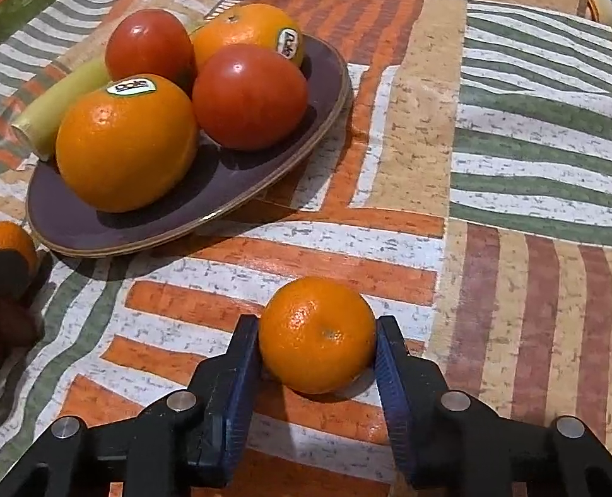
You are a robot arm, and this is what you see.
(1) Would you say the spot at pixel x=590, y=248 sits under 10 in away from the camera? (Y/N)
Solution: Y
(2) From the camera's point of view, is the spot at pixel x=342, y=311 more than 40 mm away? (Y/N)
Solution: Y
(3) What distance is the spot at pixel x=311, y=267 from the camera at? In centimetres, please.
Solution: 13.7 cm from the camera.
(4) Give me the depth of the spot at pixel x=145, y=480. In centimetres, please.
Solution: Depth: 5.5 cm.
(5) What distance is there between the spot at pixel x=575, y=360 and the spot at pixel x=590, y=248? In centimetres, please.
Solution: Roughly 4.8 cm in a straight line.
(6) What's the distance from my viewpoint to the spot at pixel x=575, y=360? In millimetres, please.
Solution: It's about 105 mm away.
